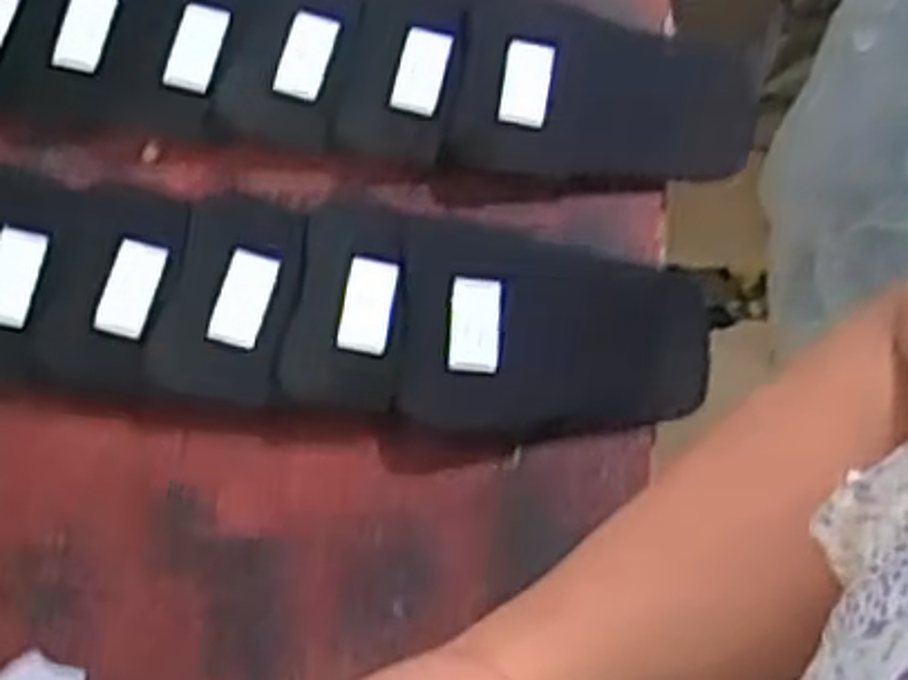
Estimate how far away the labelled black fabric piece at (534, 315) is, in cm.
59.1
